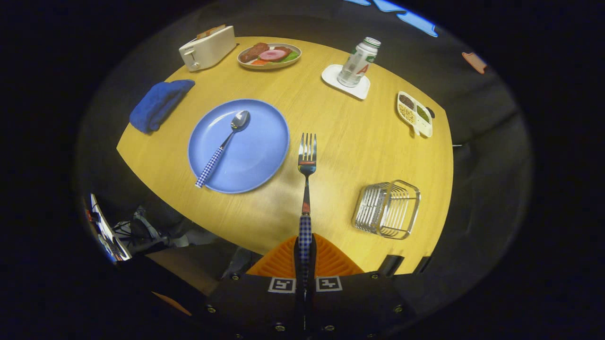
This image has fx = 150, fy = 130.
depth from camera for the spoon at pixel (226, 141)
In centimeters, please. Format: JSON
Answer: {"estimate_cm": 26.2}
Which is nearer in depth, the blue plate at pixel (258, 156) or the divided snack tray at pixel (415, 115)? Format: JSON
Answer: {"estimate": "blue plate"}
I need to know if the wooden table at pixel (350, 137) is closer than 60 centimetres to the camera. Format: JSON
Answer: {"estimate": true}
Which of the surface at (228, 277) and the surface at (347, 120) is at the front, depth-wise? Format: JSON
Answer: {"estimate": "surface at (228, 277)"}
